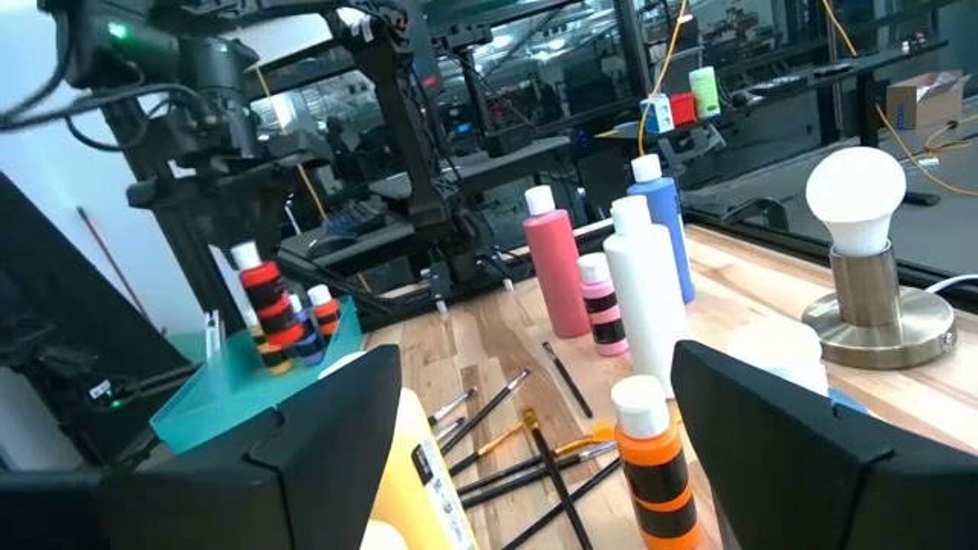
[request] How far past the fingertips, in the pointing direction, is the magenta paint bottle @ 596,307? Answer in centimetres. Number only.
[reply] 34
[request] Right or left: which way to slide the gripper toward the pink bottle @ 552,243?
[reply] right
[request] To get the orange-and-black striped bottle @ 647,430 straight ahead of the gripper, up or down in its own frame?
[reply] down
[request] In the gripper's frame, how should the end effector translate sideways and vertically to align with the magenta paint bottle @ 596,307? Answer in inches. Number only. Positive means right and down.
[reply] [3, 5]
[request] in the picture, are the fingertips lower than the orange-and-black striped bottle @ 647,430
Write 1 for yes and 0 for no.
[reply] 0
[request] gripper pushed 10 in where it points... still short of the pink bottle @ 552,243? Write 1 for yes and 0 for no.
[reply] 1
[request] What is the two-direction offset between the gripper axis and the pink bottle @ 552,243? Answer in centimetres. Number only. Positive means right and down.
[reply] [4, 9]
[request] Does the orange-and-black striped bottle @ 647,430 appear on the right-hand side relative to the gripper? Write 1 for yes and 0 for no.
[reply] 1
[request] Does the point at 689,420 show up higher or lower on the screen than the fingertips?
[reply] lower
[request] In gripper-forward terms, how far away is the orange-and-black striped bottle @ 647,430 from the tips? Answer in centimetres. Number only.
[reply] 11
